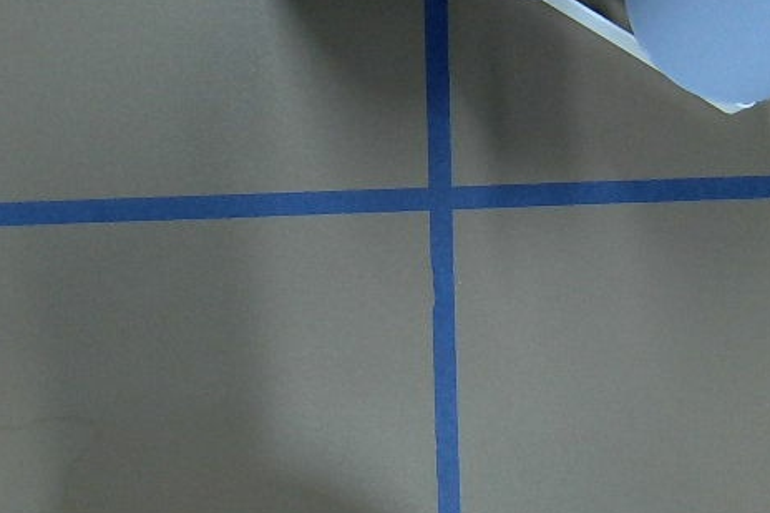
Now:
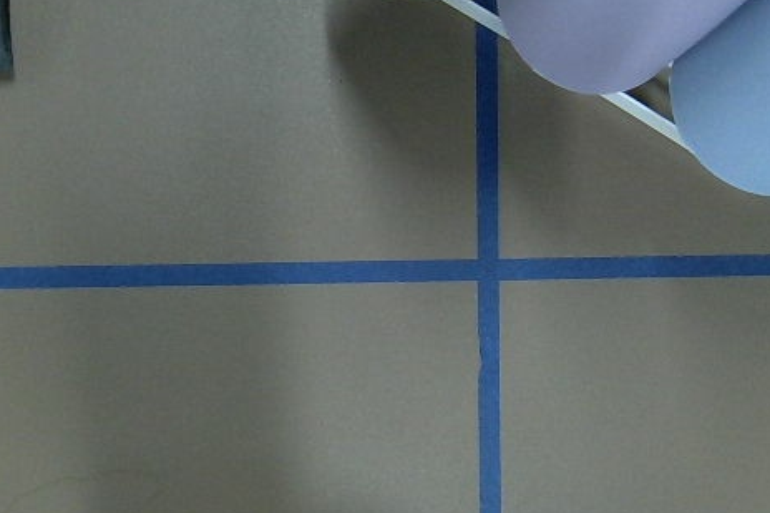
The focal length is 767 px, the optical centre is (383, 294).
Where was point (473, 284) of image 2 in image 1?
[425, 214]
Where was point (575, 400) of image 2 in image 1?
[534, 335]
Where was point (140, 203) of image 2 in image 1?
[68, 134]
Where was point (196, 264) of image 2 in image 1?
[131, 198]
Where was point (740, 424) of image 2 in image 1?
[708, 356]
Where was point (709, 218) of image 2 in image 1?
[674, 139]
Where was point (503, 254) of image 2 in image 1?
[456, 182]
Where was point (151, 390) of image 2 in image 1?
[88, 333]
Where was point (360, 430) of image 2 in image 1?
[310, 370]
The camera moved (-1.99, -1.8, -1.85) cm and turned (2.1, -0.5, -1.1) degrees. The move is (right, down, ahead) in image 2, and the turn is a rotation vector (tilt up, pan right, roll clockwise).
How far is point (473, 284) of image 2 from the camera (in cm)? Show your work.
Same point in image 1: (425, 214)
Lens distortion: small
With the camera's turn undone = (425, 214) rotated by (-2.1, 0.5, 1.1) degrees = (433, 243)
Shift in y = 243 - 284 = -41 px
Pixels from centre = 243 - 294 = -51 px
Depth = (focal length * move down - pixels from centre * move ahead) / shift = (767 * (-1.8) - (-51) * (-1.85)) / (-41) = (-1380.6 - 94.35) / (-41) = -1474.95 / (-41) = 36.0 cm
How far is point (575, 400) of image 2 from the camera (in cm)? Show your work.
Same point in image 1: (534, 335)
Lens distortion: small
With the camera's turn undone = (534, 335) rotated by (-2.1, 0.5, 1.1) degrees = (540, 366)
Shift in x = 540 - 575 = -35 px
Pixels from centre = 540 - 383 = 157 px
Depth = (focal length * move right - pixels from centre * move ahead) / shift = (767 * (-1.99) - 157 * (-1.85)) / (-35) = (-1526.33 - (-290.45)) / (-35) = -1235.88 / (-35) = 35.3 cm
